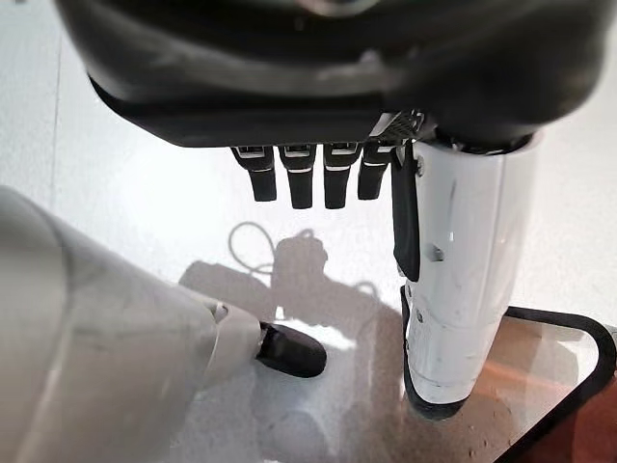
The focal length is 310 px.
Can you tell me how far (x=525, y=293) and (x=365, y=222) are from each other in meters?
0.323

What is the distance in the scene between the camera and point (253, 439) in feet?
1.549

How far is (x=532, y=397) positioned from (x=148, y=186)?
0.760 meters

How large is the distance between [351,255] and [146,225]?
369mm

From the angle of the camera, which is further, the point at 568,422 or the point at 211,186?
the point at 211,186

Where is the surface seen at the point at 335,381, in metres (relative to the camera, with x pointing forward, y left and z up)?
(0.503, -0.028, -0.252)

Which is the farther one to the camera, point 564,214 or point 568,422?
point 564,214

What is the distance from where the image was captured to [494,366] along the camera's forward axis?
0.530 metres

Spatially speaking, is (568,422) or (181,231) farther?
(181,231)

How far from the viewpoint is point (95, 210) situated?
55.2 cm

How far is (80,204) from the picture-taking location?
0.553 meters

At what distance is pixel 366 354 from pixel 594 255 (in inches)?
19.20

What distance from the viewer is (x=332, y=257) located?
0.562 m

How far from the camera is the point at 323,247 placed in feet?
1.857

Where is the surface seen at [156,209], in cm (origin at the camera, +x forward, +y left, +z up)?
(56.1, 28.9, 2.8)

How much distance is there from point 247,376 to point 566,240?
63.8cm

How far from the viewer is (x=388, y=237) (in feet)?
1.908

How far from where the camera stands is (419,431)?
0.494 m

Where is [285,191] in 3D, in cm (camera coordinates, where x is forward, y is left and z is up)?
(59.2, 6.1, 6.5)

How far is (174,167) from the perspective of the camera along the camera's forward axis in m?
0.587
